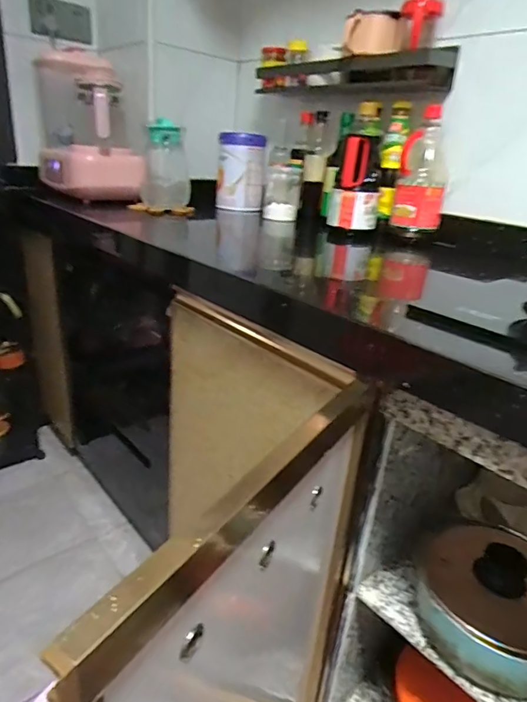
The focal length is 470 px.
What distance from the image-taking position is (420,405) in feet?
1.70

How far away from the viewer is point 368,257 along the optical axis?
1.04 m

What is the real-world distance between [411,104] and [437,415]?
2.472 feet

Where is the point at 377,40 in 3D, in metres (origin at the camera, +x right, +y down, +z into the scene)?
(0.229, -0.622, 0.944)

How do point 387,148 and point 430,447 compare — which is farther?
point 387,148

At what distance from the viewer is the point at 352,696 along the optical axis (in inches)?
33.23

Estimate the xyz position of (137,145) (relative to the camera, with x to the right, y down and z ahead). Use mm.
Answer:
(-319, -520, 1191)

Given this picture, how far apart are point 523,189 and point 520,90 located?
179mm

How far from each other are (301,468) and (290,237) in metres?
0.92

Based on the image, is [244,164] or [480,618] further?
[244,164]

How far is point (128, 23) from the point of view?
1418 mm

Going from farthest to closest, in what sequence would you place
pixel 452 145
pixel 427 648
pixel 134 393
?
1. pixel 134 393
2. pixel 452 145
3. pixel 427 648

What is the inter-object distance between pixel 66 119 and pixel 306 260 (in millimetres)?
729

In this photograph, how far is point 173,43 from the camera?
4.093 ft

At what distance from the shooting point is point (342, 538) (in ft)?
1.97

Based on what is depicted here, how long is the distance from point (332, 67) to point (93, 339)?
3.368ft

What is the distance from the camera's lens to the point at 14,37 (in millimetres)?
1192

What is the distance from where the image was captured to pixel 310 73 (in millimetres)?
1096

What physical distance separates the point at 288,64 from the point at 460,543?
3.531ft

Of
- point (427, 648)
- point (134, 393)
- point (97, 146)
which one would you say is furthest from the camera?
point (134, 393)

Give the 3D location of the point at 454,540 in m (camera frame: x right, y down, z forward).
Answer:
(0.272, 0.269, 0.669)

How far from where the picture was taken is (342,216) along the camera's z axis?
38.77 inches

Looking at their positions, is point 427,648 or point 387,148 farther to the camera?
point 387,148
